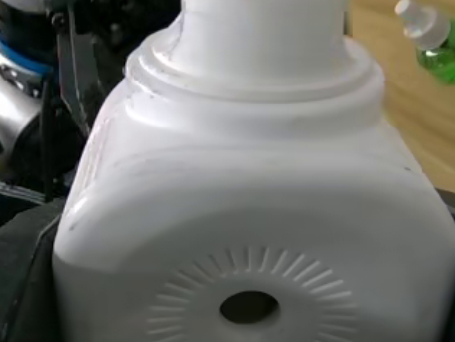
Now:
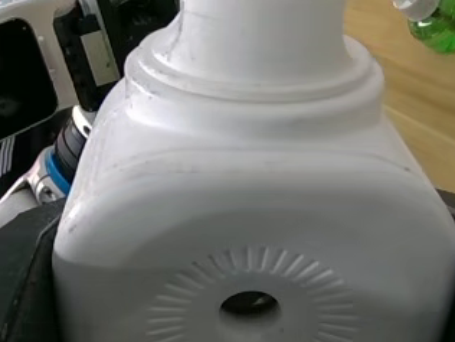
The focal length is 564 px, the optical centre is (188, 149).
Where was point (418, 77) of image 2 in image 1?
[421, 103]
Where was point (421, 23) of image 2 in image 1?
[429, 53]
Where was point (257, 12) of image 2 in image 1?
moved
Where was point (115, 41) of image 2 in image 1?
hidden
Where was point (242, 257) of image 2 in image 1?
moved
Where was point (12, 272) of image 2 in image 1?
on the gripper
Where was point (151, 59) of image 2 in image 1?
on the gripper
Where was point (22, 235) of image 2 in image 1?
on the gripper
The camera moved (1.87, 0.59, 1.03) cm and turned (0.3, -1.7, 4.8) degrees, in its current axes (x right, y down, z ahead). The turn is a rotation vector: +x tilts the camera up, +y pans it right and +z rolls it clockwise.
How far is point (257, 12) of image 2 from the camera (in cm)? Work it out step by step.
Match in image 1: it moved, so can't triangulate
Depth by eye ≈ 7.0 cm
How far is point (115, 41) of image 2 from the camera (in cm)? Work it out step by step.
Match in image 1: hidden, so can't triangulate
Depth by eye ≈ 19.8 cm
